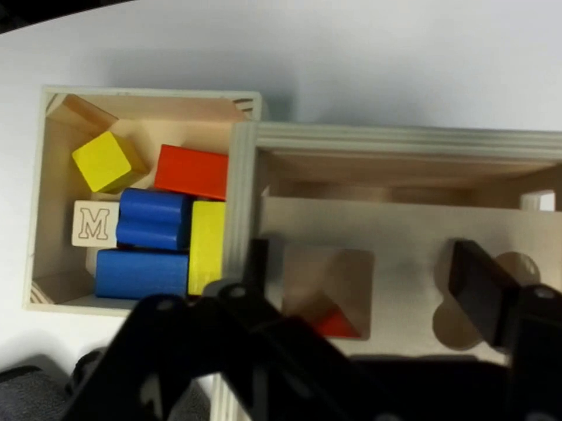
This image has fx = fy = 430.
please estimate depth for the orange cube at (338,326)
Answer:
The depth is 0.158m.
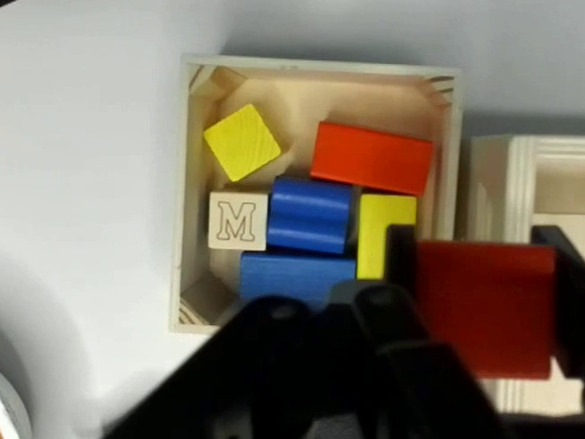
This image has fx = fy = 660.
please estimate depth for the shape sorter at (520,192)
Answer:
The depth is 0.219m.
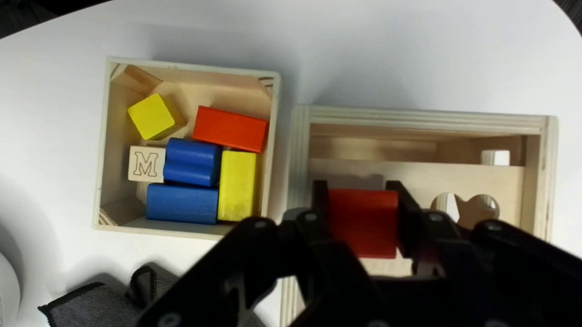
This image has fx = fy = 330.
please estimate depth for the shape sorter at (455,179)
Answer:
The depth is 0.181m.
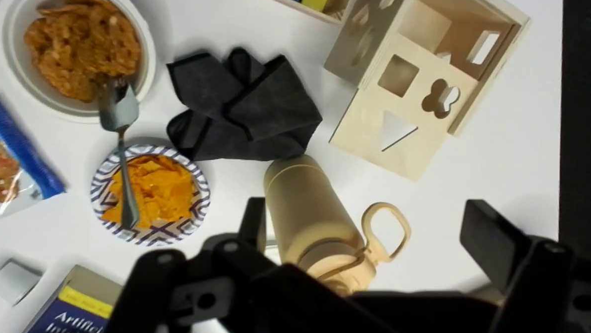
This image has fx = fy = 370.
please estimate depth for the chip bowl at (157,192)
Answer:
The depth is 0.508m.
